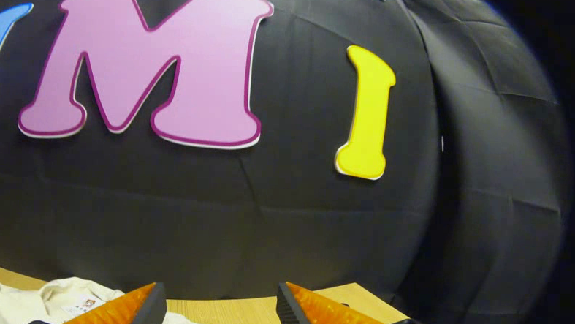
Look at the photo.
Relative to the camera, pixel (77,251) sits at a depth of 237 millimetres.
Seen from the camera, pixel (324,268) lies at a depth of 457 millimetres.
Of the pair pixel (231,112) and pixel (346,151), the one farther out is pixel (346,151).
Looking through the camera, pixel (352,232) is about 473 millimetres away.
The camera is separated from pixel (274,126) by 353 millimetres.
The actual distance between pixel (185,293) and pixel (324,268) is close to 293 millimetres.
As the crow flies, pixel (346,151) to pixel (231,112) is 222 millimetres.
